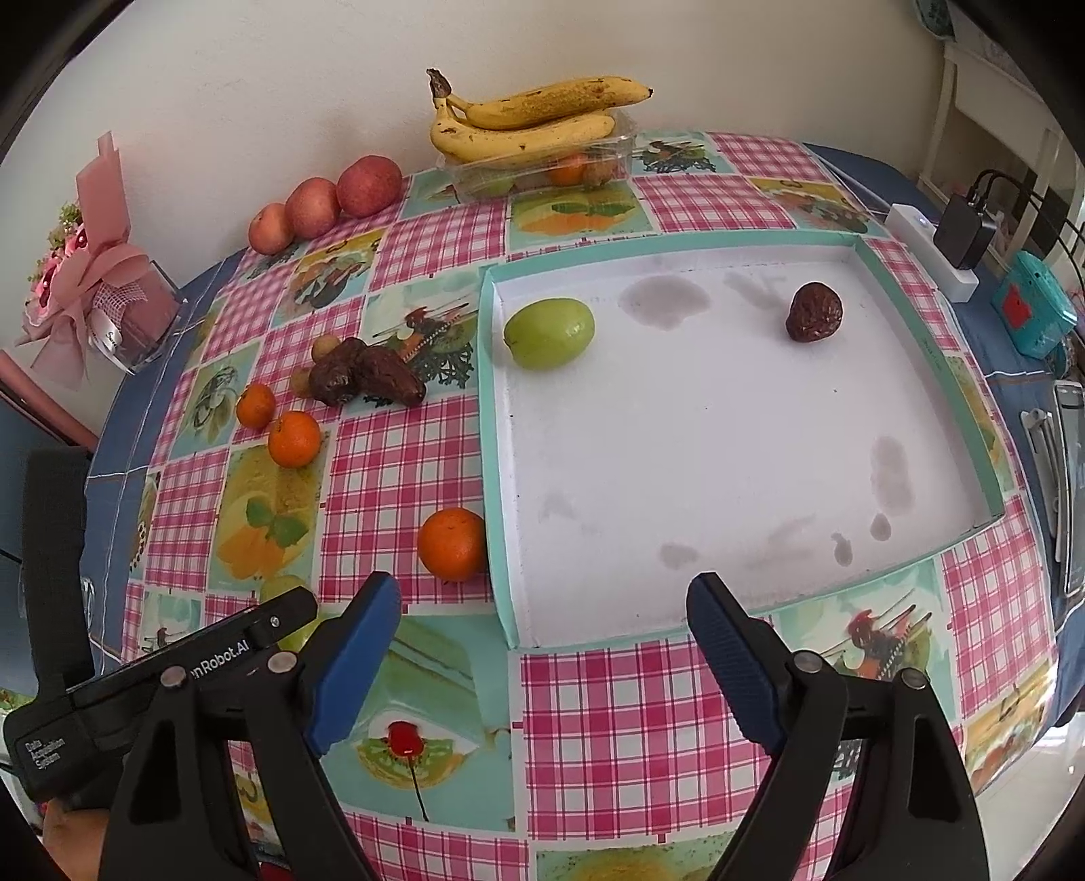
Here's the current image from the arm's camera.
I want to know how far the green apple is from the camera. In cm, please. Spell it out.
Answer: Twenty-one centimetres
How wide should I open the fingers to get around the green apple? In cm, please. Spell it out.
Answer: Five centimetres
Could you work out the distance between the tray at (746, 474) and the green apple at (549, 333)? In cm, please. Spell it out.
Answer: Thirteen centimetres
